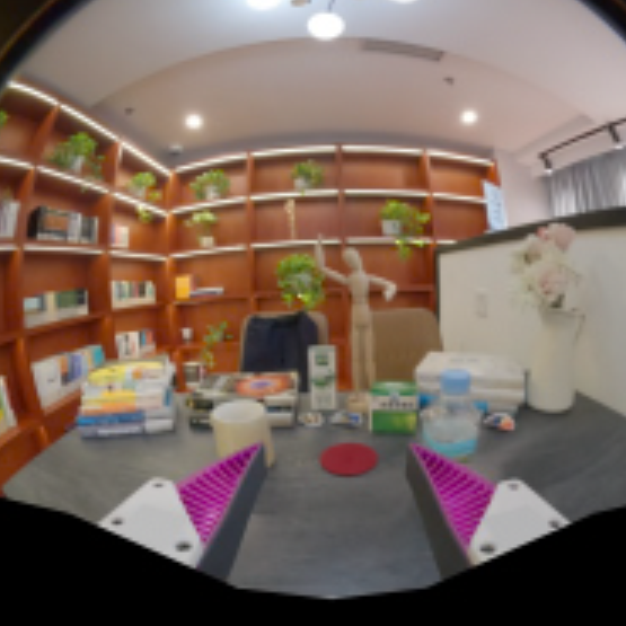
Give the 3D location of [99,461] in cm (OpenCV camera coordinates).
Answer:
(-37.3, 24.3, 35.0)

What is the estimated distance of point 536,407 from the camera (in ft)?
1.475

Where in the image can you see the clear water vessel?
(455, 411)

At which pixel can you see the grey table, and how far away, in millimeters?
[326, 512], 291 millimeters

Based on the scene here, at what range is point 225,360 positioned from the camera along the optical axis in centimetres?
259.5

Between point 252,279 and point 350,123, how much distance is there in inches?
64.46

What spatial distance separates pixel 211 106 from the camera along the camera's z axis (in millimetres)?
1766

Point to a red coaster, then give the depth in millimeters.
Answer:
[350,461], 397 millimeters

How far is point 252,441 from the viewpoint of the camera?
0.376 m

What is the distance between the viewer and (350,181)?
257.1 centimetres

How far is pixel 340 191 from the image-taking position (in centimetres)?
245.4

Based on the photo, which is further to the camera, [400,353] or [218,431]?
[400,353]

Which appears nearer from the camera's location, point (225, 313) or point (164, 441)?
point (164, 441)

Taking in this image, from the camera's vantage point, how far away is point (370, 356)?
58.0 cm

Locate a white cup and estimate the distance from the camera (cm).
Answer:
[238, 424], 36.8 cm

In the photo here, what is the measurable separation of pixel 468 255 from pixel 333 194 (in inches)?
65.80

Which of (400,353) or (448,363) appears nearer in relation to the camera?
(448,363)

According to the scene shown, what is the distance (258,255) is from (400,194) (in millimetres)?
1408

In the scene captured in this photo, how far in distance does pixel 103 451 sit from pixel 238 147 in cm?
269.4

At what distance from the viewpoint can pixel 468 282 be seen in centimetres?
113.7

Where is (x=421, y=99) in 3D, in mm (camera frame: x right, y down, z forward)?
(806, -1706, 1746)
